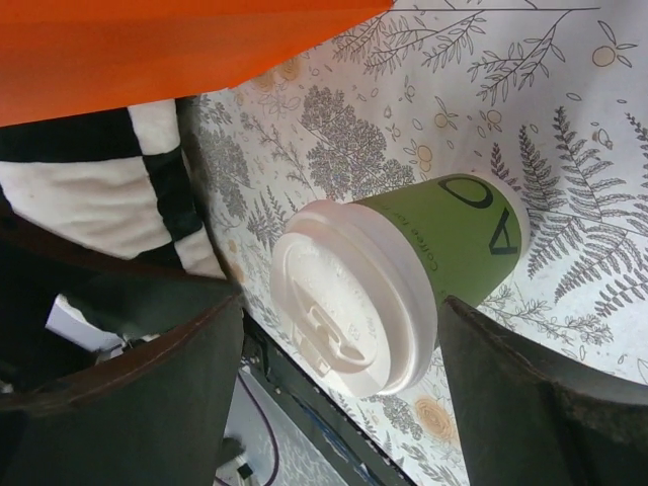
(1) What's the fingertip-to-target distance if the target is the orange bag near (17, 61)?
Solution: Around 17.0 centimetres.
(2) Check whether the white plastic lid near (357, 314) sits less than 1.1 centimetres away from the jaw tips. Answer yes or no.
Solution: No.
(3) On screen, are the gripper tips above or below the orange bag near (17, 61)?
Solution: Below.
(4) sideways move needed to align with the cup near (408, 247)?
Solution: 2.6 centimetres right.
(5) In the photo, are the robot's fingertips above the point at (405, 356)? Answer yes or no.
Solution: Yes.
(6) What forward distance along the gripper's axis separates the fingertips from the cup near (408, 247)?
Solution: Around 2.5 centimetres.
